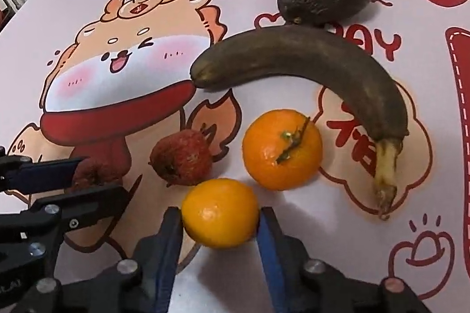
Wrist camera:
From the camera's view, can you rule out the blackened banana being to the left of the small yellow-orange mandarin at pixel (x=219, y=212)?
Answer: Yes.
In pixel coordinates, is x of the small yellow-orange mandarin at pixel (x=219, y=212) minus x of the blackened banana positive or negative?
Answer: Negative.
